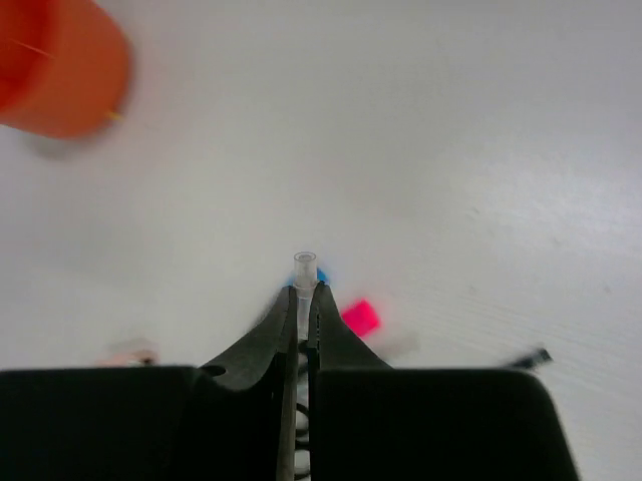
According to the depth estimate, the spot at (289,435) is 6.9 centimeters from the camera.
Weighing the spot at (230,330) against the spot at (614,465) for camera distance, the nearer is the spot at (614,465).
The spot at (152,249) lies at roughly 40.2 centimeters from the camera.
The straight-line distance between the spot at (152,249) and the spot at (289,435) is 37.3 centimeters.
